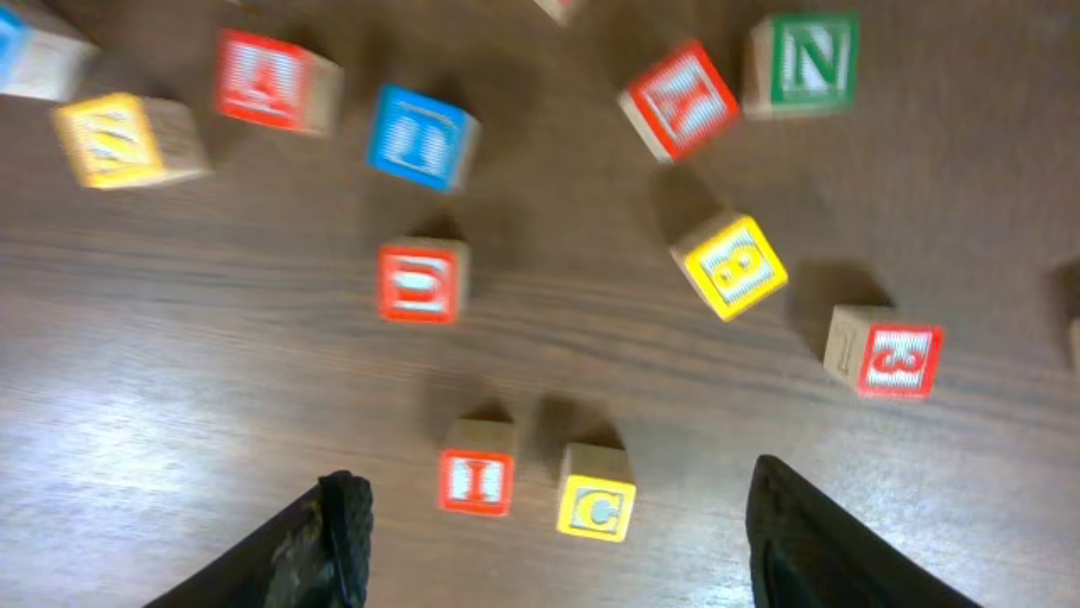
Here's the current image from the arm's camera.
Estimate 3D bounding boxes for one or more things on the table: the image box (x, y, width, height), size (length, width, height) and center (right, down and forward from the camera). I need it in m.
red letter block: [218, 30, 125, 105], [0.036, 0.031, 0.031], [-0.101, -0.086, 0.217] m
yellow letter block: [54, 93, 155, 96], [0.038, 0.034, 0.031], [-0.164, -0.065, 0.225] m
red letter block: [824, 306, 119, 93], [0.035, 0.033, 0.030], [0.143, 0.018, 0.234] m
red letter block: [439, 421, 76, 96], [0.034, 0.032, 0.030], [-0.027, 0.073, 0.254] m
yellow letter block: [557, 444, 79, 98], [0.033, 0.033, 0.030], [0.025, 0.084, 0.255] m

